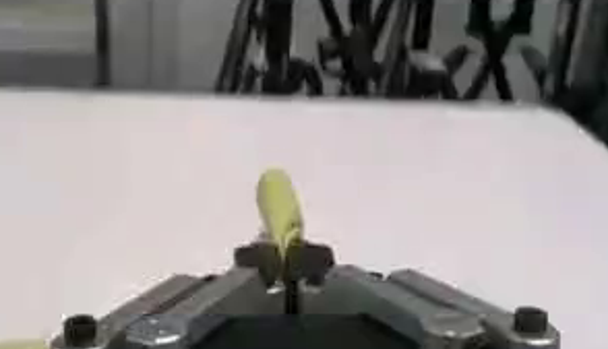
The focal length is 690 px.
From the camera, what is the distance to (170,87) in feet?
5.265

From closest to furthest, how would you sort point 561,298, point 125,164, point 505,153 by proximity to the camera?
point 561,298 → point 125,164 → point 505,153

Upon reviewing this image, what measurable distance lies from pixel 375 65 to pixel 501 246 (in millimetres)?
822

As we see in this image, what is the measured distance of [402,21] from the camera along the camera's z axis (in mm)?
1163

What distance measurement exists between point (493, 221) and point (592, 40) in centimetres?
104.6

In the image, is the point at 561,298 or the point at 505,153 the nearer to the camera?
the point at 561,298

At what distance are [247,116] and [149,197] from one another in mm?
155

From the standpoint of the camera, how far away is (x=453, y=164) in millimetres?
485

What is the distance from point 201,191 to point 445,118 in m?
0.238

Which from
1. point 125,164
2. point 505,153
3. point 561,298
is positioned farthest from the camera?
point 505,153

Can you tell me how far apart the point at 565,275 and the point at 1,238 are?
0.294 metres

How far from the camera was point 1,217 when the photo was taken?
1.231 ft

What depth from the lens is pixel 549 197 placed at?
0.447m

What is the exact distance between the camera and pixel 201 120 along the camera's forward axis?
1.728 ft

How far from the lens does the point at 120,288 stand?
0.326 metres

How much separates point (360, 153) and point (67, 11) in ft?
2.522

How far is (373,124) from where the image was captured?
0.542 meters

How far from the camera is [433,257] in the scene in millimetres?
370

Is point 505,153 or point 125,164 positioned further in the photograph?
point 505,153

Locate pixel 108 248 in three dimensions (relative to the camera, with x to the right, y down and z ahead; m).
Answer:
(-0.102, 0.038, 0.355)

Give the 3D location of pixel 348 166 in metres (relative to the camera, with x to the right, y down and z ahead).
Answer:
(0.029, -0.006, 0.469)

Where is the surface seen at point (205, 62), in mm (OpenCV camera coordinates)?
(-234, -264, 1595)
